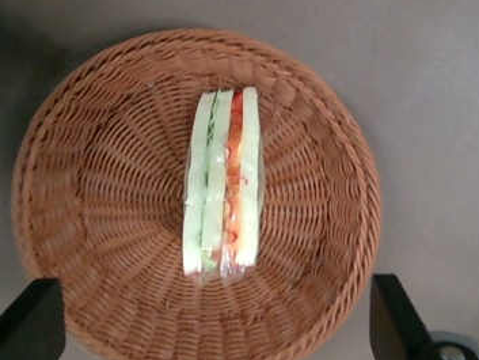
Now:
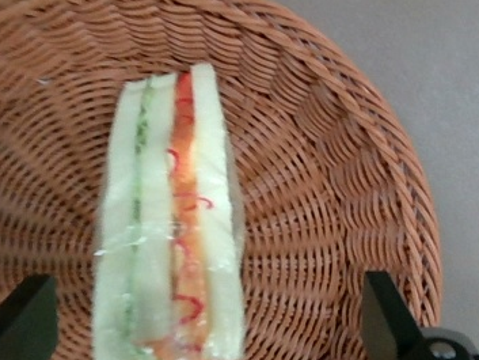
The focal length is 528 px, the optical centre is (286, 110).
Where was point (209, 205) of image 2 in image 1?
[246, 182]
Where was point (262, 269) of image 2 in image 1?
[274, 216]
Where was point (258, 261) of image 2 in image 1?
[272, 211]
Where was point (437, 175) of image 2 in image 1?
[396, 170]
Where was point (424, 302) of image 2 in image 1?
[366, 250]
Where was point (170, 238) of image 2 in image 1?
[223, 199]
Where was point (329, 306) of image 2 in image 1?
[313, 243]
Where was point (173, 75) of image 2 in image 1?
[231, 91]
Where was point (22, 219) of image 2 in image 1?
[131, 167]
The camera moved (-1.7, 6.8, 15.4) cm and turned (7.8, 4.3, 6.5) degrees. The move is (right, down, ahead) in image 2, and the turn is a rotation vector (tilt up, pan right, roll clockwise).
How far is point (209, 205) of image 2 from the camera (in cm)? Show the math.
In image 1: (246, 182)
Lens distortion: small
Without the rotation = (246, 182) rotated by (-7.8, -4.3, -6.5) degrees = (217, 264)
Parallax in y = 264 − 205 = 59 px
Pixels from centre = 264 − 110 = 154 px
Depth = (focal length × move down − pixels from centre × move ahead) / parallax = (528 × 6.8 − 154 × 15.4) / 59 = (3590.4 − 2371.6) / 59 = 1218.8 / 59 = 20.7 cm
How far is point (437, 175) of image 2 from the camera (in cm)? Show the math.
In image 1: (396, 170)
Lens distortion: small
Without the rotation = (396, 170) rotated by (-7.8, -4.3, -6.5) degrees = (368, 232)
Parallax in x = 368 − 437 = -69 px
Pixels from centre = 368 − 286 = 82 px
Depth = (focal length × move right − pixels from centre × move ahead) / parallax = (528 × (-1.7) − 82 × 15.4) / (-69) = (-897.6 − 1262.8) / (-69) = -2160.4 / (-69) = 31.3 cm
